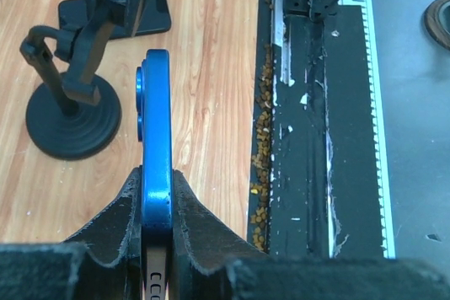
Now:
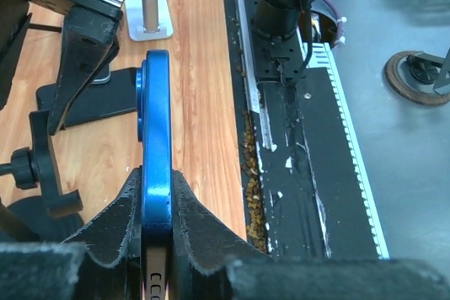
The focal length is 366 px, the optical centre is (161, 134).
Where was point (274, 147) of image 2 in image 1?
[291, 83]
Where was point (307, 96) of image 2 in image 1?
[334, 34]
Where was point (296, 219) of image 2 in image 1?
[302, 154]
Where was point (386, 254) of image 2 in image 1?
[387, 197]
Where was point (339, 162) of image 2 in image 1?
[356, 103]
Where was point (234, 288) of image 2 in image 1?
on the gripper
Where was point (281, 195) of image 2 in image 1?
[291, 129]
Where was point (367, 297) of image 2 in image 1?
on the gripper
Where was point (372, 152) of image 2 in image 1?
[394, 98]
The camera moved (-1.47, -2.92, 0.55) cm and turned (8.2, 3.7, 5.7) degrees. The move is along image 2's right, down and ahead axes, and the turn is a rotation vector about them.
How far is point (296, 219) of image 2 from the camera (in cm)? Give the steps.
In image 1: (302, 154)
Lens distortion: small
With the camera's turn undone = (302, 154) rotated by (-8.2, -3.7, -5.7) degrees = (281, 193)
Shift in y = 193 - 219 = -26 px
Pixels from centre = 193 - 134 = 59 px
Depth = (focal length * move down - pixels from centre * move ahead) / shift = (366 * (-2.92) - 59 * 0.55) / (-26) = (-1068.72 - 32.45) / (-26) = -1101.17 / (-26) = 42.4 cm
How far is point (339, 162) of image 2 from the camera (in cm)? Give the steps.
In image 1: (356, 103)
Lens distortion: small
With the camera's turn undone = (356, 103) rotated by (-8.2, -3.7, -5.7) degrees = (324, 138)
Shift in y = 138 - 162 = -24 px
Pixels from centre = 138 - 134 = 4 px
Depth = (focal length * move down - pixels from centre * move ahead) / shift = (366 * (-2.92) - 4 * 0.55) / (-24) = (-1068.72 - 2.2) / (-24) = -1070.92 / (-24) = 44.6 cm
